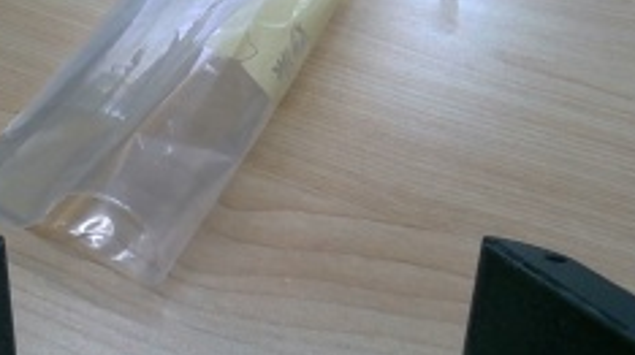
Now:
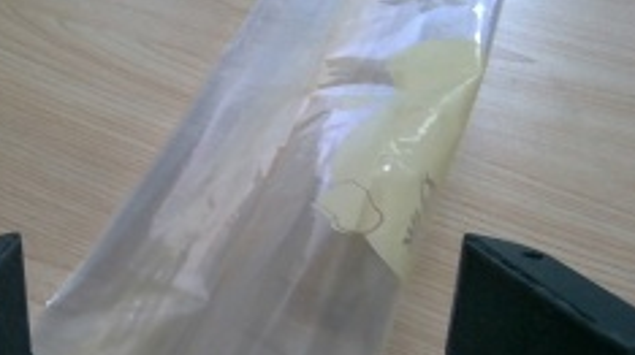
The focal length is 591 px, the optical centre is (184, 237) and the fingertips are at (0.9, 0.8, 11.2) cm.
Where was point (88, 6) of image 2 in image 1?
out of view
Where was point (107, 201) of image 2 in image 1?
[51, 66]
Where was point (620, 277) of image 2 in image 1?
[463, 117]
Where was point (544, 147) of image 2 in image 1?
[419, 25]
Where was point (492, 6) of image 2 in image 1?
out of view
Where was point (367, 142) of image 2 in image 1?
[257, 8]
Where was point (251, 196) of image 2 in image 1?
[166, 54]
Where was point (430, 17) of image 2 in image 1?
out of view
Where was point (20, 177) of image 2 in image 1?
out of view
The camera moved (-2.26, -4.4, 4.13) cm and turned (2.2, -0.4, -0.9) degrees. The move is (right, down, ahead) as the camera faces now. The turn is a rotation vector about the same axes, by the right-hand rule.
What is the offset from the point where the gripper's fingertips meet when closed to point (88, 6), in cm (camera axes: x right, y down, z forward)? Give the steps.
Same point in image 1: out of view, so can't triangulate
Depth ≈ 23.5 cm
Right of the camera = (x − centre x) × depth ÷ focal length = (88 − 184) × 23.5 ÷ 591 = -3.8 cm
Down from the camera = (y − centre y) × depth ÷ focal length = (6 − 237) × 23.5 ÷ 591 = -9.2 cm
Offset = (right, down, depth) − fingertips = (-3.8, -9.2, 23.5) − (0.9, 0.8, 11.2) = (-4.7, -10.0, 12.3) cm
If I closed now, would that point be between the fingertips? no
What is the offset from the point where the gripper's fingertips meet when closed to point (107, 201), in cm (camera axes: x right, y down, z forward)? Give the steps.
Same point in image 1: (51, 66)
Lens distortion: small
With the camera's turn undone = (51, 66) rotated by (-2.2, 0.4, 0.9) degrees = (59, 89)
Parallax in y = 89 − 201 = -112 px
Pixels from centre = 89 − 237 = -148 px
Depth = (focal length × move down − pixels from centre × move ahead) ÷ parallax = (591 × (-4.4) − (-148) × 4.13) ÷ (-112) = (-2600.4 − (-611.24)) ÷ (-112) = -1989.16 ÷ (-112) = 17.8 cm
Right of the camera = (x − centre x) × depth ÷ focal length = (107 − 184) × 17.8 ÷ 591 = -2.3 cm
Down from the camera = (y − centre y) × depth ÷ focal length = (201 − 237) × 17.8 ÷ 591 = -1.1 cm
Offset = (right, down, depth) − fingertips = (-2.3, -1.1, 17.8) − (0.9, 0.8, 11.2) = (-3.2, -1.9, 6.6) cm
If I closed now, would that point be between the fingertips? no
